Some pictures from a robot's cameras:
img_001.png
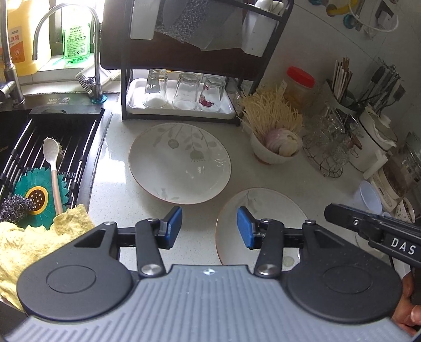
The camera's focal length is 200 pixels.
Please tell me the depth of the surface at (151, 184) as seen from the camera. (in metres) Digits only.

0.330

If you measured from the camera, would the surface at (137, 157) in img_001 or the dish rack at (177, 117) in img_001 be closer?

surface at (137, 157) in img_001

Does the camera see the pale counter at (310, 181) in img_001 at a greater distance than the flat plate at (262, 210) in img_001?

yes

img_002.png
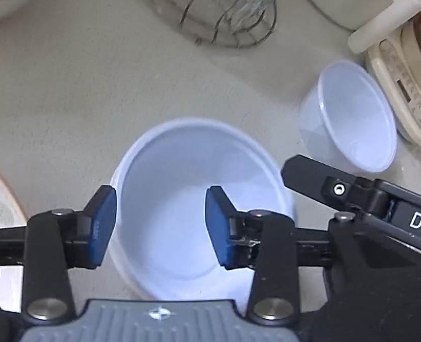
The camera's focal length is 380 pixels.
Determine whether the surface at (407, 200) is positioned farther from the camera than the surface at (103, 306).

yes

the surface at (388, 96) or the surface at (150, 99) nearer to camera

surface at (150, 99)

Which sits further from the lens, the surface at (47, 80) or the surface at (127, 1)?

surface at (127, 1)

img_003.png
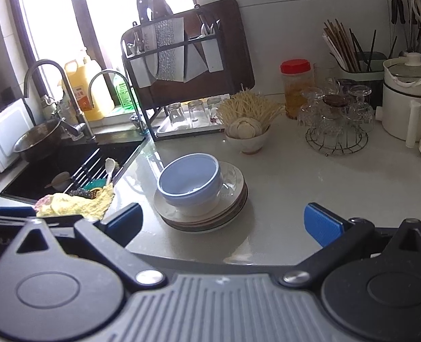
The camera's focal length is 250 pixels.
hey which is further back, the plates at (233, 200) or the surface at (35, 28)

surface at (35, 28)

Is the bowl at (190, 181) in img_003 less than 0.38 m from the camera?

no

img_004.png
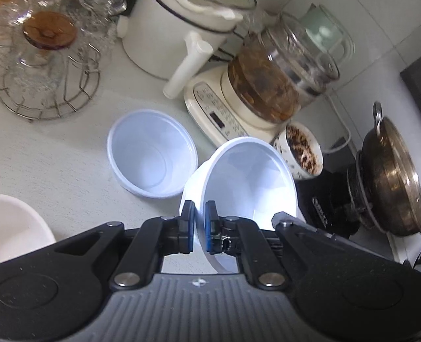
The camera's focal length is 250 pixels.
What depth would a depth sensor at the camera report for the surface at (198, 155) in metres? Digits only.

0.394

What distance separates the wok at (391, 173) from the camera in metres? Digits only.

0.451

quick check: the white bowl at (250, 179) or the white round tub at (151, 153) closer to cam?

white bowl

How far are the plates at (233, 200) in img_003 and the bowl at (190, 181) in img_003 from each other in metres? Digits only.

0.108

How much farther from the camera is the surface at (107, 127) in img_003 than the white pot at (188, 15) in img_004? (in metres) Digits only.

0.772

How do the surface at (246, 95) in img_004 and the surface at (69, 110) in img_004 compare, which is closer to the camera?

surface at (69, 110) in img_004

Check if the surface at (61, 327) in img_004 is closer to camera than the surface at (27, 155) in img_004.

yes

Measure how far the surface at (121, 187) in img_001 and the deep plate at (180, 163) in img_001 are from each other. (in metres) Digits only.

0.124

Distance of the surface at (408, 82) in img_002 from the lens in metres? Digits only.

0.457

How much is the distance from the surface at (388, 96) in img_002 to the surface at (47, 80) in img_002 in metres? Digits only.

0.386

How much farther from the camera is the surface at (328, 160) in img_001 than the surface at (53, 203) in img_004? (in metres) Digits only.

0.249

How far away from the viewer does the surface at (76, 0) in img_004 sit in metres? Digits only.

0.213

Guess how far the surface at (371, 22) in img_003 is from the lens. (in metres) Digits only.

0.554

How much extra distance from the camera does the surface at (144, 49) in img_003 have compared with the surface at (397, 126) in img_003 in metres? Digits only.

0.141

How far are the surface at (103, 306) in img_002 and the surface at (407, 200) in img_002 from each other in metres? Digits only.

0.119

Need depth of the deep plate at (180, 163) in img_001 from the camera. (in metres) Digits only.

0.382

